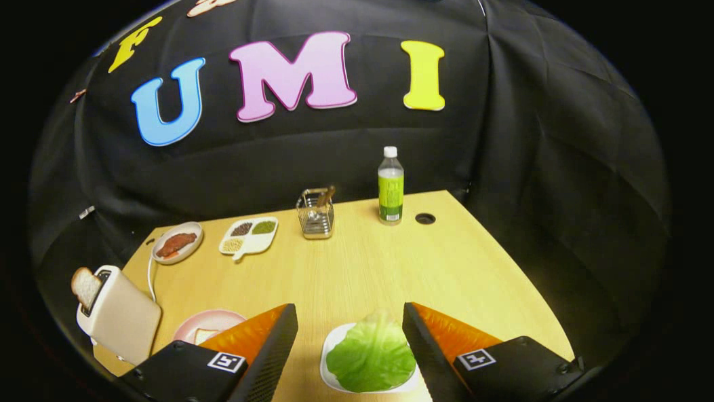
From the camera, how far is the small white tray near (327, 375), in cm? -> 21.7 cm
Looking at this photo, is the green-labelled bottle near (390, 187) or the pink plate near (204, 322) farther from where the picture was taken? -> the green-labelled bottle
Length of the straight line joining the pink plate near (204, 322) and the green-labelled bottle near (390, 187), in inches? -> 20.5 in
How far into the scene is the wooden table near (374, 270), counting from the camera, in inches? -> 16.8 in
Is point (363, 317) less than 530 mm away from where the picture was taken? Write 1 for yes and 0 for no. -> 1
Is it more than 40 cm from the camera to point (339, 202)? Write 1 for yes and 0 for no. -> 1
